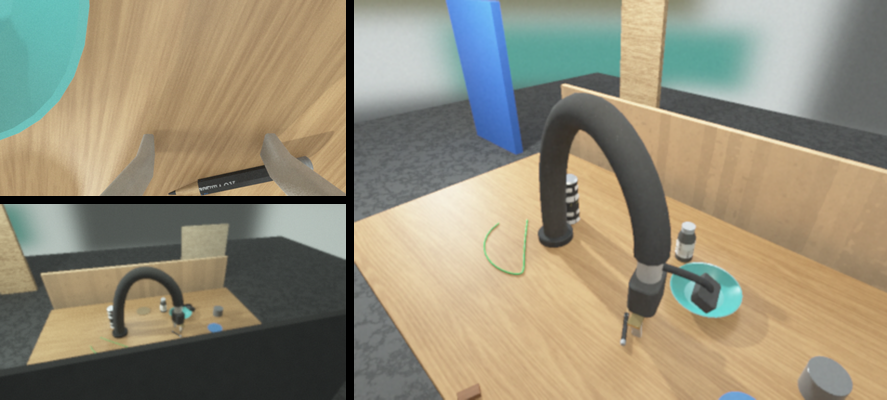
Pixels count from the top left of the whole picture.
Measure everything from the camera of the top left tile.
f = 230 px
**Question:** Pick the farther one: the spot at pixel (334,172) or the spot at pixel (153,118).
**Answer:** The spot at pixel (334,172).

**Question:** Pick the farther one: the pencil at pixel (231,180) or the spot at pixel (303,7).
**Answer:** The pencil at pixel (231,180).

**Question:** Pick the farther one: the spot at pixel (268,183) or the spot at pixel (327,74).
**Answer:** The spot at pixel (268,183).

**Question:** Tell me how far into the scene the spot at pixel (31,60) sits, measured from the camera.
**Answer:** 3.6 in.

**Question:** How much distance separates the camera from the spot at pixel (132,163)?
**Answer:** 4.2 in.

